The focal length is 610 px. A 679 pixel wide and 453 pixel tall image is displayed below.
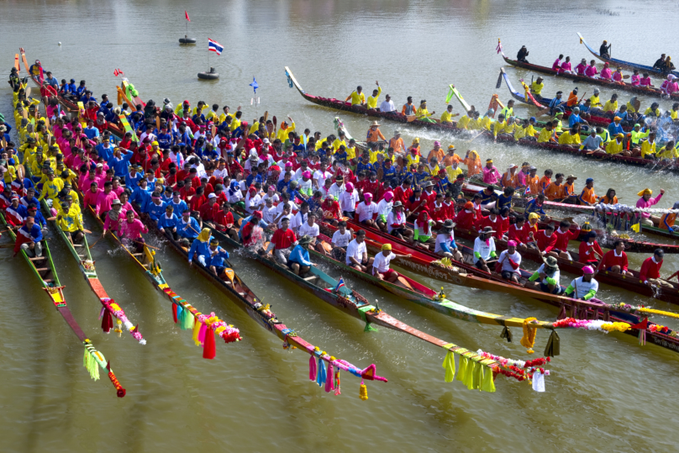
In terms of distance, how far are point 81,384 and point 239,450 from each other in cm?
284

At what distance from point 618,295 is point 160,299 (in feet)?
28.9

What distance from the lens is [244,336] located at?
10.6 m

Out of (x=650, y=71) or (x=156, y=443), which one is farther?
(x=650, y=71)

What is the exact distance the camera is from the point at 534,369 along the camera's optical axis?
25.3ft

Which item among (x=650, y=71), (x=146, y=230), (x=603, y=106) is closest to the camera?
(x=146, y=230)

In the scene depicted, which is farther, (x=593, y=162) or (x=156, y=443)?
(x=593, y=162)

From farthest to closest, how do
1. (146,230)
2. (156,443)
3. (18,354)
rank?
(146,230)
(18,354)
(156,443)

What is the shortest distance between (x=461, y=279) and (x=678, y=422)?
4059mm

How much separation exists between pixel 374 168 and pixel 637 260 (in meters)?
6.44

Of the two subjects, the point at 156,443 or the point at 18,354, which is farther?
the point at 18,354

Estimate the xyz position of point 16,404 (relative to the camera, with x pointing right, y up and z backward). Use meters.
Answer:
(-4.73, -2.61, -8.94)

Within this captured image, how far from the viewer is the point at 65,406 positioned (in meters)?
8.93

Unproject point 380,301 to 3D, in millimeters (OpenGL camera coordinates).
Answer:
(779, -1430, -11664)

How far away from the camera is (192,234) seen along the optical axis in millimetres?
12625

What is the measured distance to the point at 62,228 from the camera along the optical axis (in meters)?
12.4

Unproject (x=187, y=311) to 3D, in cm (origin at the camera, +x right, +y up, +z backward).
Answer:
(-225, -126, -904)

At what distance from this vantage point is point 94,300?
38.0 ft

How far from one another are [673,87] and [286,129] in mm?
16750

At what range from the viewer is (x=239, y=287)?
36.2ft

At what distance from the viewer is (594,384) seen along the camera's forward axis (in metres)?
9.56

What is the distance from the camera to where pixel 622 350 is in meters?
10.3

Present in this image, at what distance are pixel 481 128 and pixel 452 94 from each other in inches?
110
